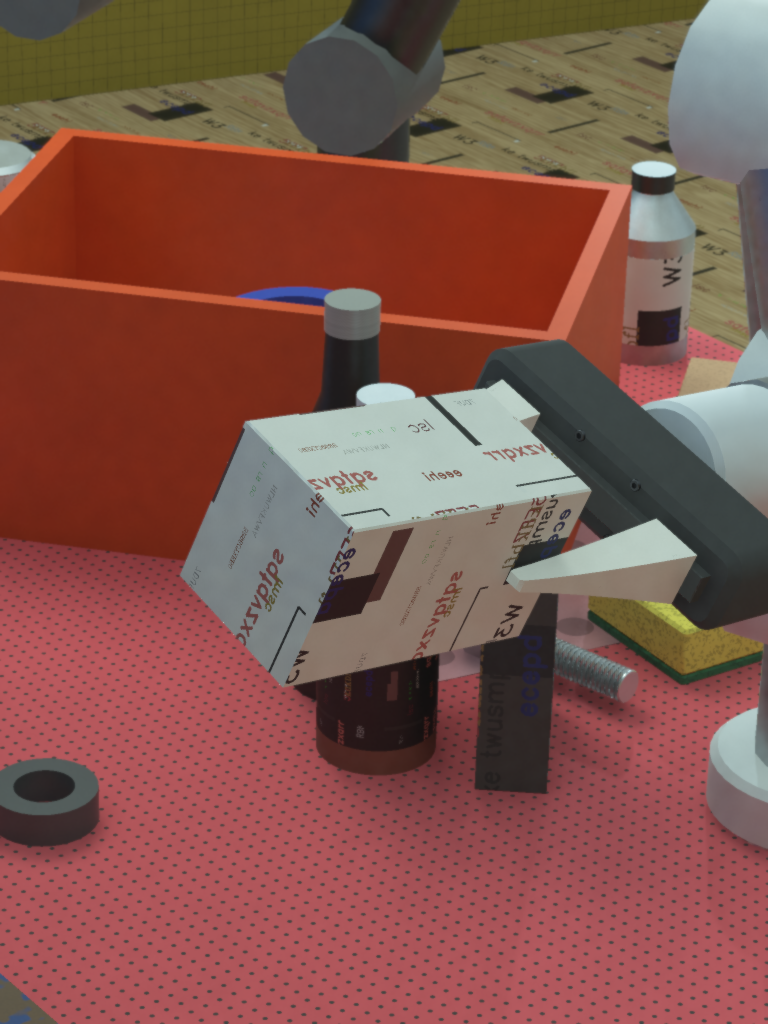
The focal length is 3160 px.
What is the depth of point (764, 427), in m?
1.34
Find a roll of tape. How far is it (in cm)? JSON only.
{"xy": [47, 817], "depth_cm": 161.2}
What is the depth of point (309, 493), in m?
1.15
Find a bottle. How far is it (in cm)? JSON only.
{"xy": [657, 269], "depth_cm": 215.3}
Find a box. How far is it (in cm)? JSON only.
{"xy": [380, 532], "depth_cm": 114.3}
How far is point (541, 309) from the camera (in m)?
2.06
